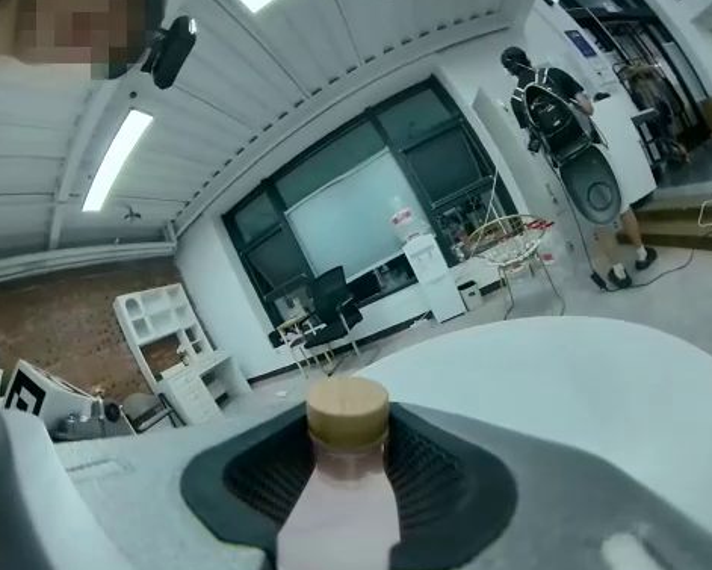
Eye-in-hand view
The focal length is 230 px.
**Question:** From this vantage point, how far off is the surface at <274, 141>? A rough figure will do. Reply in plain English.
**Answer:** Looks like 2.5 m.

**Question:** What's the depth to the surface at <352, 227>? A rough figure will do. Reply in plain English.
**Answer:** Roughly 2.9 m from the viewpoint.

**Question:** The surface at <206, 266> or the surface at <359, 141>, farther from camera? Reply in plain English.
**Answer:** I'd go with the surface at <206, 266>.

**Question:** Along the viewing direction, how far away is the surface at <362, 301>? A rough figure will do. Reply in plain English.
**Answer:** It's roughly 3.0 m from the lens.

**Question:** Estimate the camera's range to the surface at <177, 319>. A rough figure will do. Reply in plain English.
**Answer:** Looks like 2.7 m.

